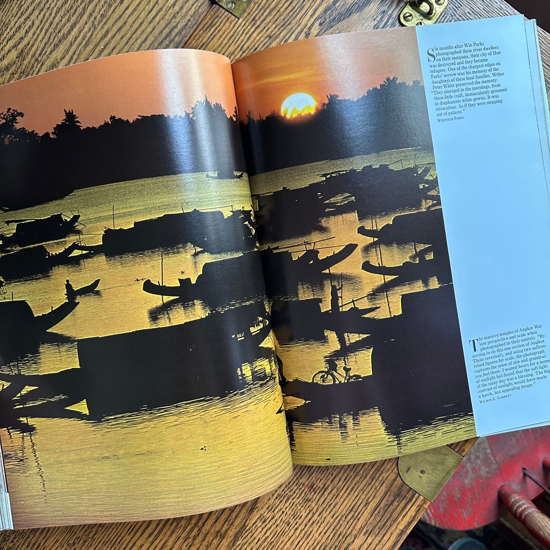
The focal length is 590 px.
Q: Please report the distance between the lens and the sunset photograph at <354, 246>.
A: Depth: 40.3 cm.
